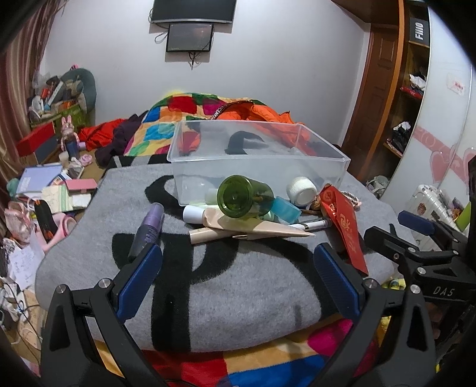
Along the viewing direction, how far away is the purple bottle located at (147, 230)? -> Around 0.171 metres.
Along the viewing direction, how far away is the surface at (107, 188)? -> Around 0.250 metres.
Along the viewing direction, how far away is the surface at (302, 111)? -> Around 1.946 metres.
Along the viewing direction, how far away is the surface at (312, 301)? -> Around 0.142 metres.
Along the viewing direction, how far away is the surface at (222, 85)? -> Around 1.594 metres.
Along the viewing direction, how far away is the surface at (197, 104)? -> Around 0.872 metres.
